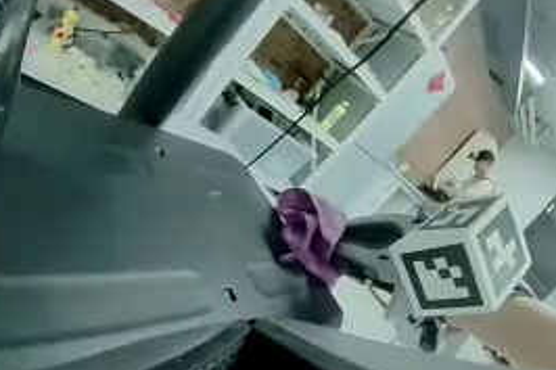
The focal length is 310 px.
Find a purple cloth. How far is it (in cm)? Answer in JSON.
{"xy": [310, 224], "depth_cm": 31.1}
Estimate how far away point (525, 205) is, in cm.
394.1
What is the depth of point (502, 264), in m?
0.180
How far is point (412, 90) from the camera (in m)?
1.897
